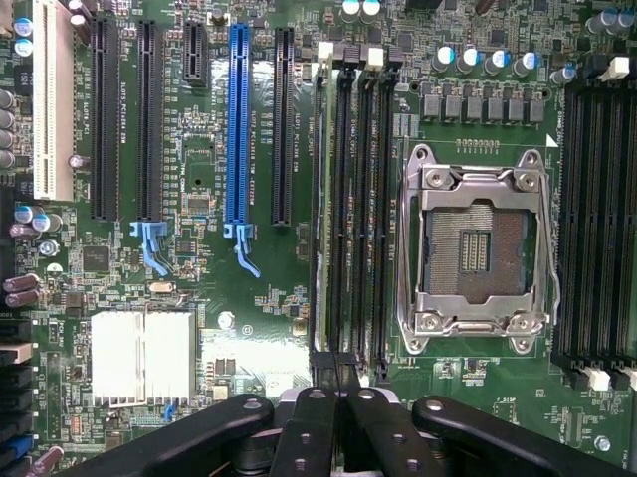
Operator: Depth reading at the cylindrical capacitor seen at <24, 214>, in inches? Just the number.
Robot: 6.9
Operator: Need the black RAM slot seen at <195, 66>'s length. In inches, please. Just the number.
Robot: 1.1
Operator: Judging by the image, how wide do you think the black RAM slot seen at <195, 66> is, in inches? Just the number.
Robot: 0.4
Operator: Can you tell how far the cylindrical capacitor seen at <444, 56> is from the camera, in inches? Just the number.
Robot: 7.2
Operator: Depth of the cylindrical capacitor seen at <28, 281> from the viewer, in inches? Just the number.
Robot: 7.0
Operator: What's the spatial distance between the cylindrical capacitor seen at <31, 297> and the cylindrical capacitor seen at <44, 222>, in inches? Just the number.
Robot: 1.4
